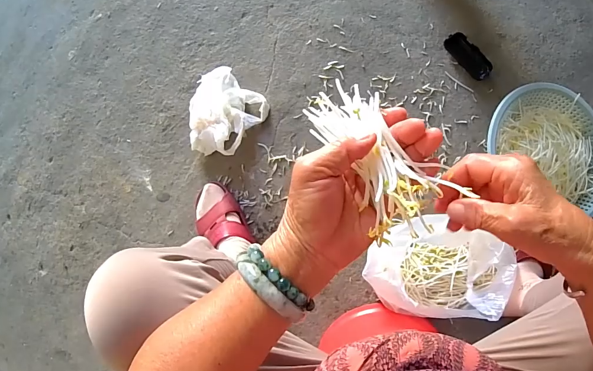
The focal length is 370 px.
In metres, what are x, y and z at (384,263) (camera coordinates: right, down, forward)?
(0.159, 0.140, 0.634)

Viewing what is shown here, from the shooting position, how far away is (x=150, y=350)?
0.810ft

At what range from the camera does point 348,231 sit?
268 millimetres

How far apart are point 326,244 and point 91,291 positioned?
0.23 metres

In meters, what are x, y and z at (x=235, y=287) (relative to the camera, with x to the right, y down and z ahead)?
(-0.046, 0.074, 0.259)

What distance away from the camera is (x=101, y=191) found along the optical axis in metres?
0.82

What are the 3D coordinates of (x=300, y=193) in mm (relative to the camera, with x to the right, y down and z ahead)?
(3, 5, 256)

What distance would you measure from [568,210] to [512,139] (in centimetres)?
48.5

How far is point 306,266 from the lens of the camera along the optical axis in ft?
0.86

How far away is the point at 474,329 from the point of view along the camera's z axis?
0.64m

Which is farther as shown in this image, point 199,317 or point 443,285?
point 443,285

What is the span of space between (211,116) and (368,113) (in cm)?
50.3

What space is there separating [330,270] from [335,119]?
0.12 metres

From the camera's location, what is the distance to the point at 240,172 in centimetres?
74.5

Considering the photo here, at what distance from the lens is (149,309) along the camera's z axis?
27.6 cm

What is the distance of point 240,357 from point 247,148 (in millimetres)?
546

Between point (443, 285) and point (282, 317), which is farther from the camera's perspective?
point (443, 285)

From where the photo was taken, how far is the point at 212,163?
0.76m

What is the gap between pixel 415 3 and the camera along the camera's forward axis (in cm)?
71.6

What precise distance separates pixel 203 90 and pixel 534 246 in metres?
0.69
